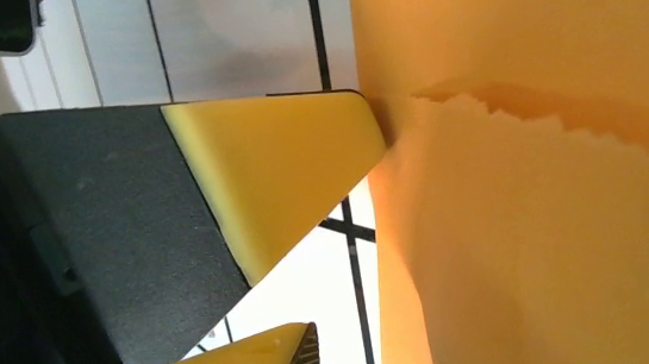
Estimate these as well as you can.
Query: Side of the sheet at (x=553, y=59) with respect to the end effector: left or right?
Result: Right
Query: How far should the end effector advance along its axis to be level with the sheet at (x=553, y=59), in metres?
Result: About 0.007 m
